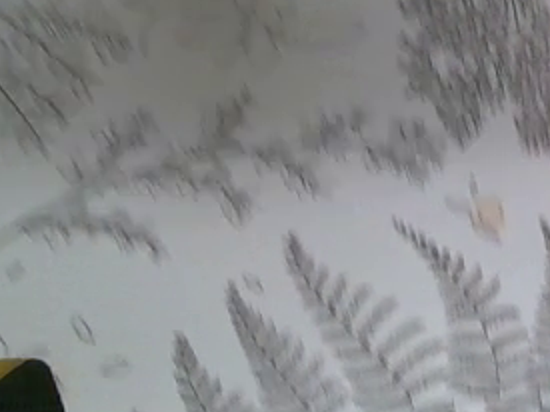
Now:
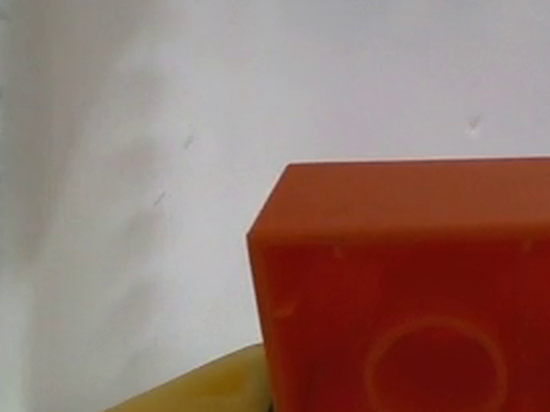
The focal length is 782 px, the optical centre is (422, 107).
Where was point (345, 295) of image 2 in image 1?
moved
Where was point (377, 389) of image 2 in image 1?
moved
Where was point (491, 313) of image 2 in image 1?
moved
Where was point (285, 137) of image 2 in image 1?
out of view
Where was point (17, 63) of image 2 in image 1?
out of view
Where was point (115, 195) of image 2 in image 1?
out of view
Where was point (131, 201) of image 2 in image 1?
out of view
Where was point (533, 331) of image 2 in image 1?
moved
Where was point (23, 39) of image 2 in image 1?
out of view
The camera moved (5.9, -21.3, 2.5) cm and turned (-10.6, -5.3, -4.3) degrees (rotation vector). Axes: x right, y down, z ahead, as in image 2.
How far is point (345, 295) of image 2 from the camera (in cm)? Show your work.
In image 1: it moved, so can't triangulate
Depth ≈ 6.9 cm
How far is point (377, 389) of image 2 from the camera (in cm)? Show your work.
In image 1: it moved, so can't triangulate
Depth ≈ 7.1 cm
